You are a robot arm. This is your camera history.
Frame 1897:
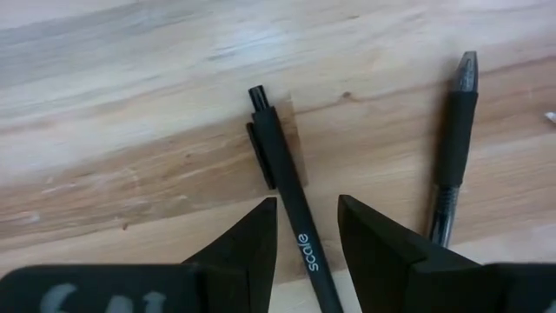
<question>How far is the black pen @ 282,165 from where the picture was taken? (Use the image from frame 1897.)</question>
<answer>In camera coordinates, the black pen @ 282,165 has a depth of 11.7 centimeters.</answer>
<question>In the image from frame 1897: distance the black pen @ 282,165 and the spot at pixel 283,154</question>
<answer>The direct distance between the black pen @ 282,165 and the spot at pixel 283,154 works out to 0.5 centimeters.</answer>
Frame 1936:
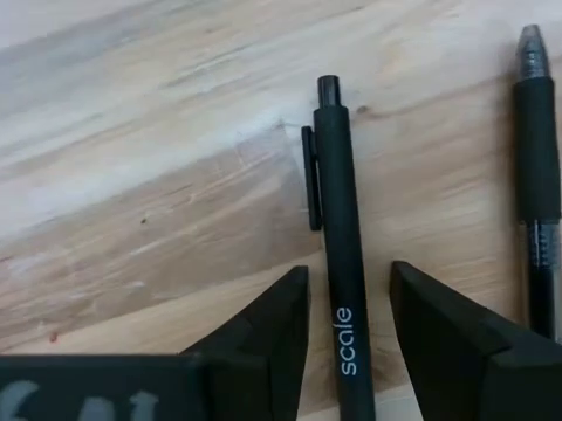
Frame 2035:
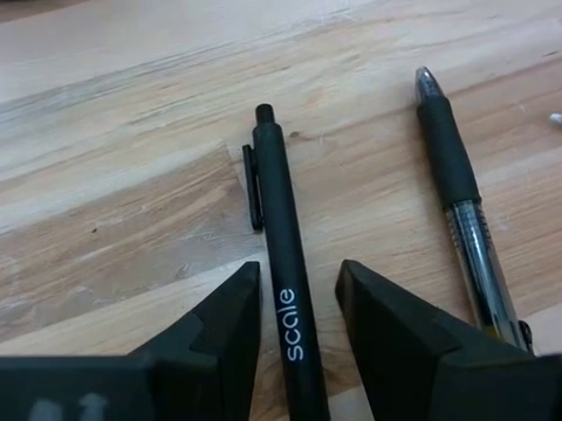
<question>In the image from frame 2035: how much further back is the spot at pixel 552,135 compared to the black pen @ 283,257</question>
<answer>The range offset of the spot at pixel 552,135 beyond the black pen @ 283,257 is 2.6 centimeters.</answer>
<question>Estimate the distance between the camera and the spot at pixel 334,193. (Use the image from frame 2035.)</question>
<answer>The scene depth at the spot at pixel 334,193 is 12.1 centimeters.</answer>
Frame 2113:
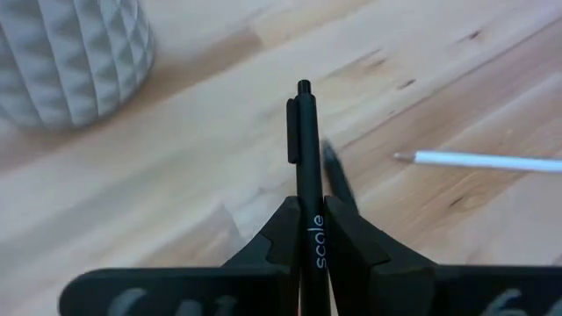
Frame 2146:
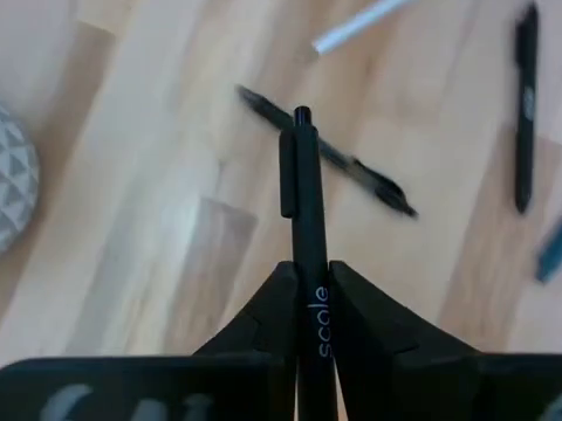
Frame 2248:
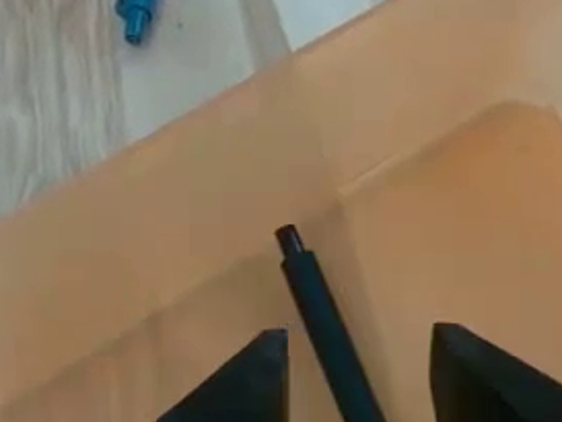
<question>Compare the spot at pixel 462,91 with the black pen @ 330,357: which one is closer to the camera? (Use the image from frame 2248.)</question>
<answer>Checking the spot at pixel 462,91 against the black pen @ 330,357, the one with less depth is the black pen @ 330,357.</answer>
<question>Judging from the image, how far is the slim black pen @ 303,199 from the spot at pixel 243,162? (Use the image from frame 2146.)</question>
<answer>Straight-line distance, the slim black pen @ 303,199 to the spot at pixel 243,162: 14.7 centimeters.</answer>
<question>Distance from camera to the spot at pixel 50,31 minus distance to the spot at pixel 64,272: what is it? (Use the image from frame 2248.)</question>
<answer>From the viewpoint, the spot at pixel 50,31 is farther than the spot at pixel 64,272 by approximately 4.1 centimeters.</answer>
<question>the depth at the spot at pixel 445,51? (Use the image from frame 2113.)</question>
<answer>Measured from the camera, the spot at pixel 445,51 is 22.1 centimeters away.</answer>
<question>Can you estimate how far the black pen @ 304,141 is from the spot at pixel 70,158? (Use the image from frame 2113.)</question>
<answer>The Euclidean distance from the spot at pixel 70,158 to the black pen @ 304,141 measures 16.9 centimeters.</answer>
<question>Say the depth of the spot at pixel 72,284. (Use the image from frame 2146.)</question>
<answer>The range from the camera to the spot at pixel 72,284 is 24.2 centimeters.</answer>
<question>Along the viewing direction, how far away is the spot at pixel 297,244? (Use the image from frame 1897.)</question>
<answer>The camera sees the spot at pixel 297,244 at a depth of 12.8 centimeters.</answer>
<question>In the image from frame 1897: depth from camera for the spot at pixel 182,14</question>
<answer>The spot at pixel 182,14 has a depth from the camera of 11.1 centimeters.</answer>
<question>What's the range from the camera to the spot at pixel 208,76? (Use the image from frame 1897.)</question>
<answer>The spot at pixel 208,76 appears at a camera distance of 11.5 centimeters.</answer>
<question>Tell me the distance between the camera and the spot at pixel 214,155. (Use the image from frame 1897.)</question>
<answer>From the lens, the spot at pixel 214,155 is about 12.1 centimeters away.</answer>
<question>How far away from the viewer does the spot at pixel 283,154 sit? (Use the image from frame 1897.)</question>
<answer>Along the camera's viewing axis, the spot at pixel 283,154 is 11.7 centimeters out.</answer>
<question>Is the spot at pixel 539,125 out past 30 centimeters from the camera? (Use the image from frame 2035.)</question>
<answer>nope</answer>
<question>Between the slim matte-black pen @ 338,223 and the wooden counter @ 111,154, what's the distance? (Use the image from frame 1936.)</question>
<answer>The real-world distance between the slim matte-black pen @ 338,223 and the wooden counter @ 111,154 is approximately 7.1 centimeters.</answer>
